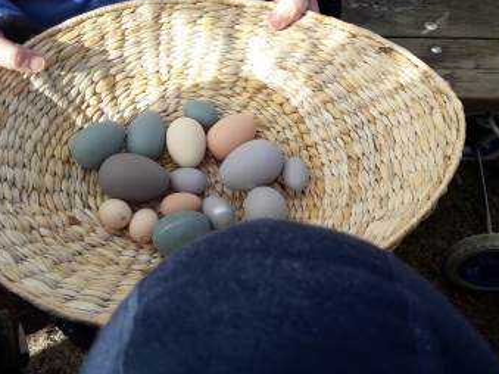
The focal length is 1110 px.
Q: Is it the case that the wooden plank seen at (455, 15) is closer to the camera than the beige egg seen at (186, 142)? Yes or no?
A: no
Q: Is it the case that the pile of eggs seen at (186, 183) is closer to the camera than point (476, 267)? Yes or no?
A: yes
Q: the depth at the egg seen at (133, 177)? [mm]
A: about 1207 mm
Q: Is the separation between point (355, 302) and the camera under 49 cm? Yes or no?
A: no
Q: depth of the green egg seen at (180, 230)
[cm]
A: about 114.4 cm
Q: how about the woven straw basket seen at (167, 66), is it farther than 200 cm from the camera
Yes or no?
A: no
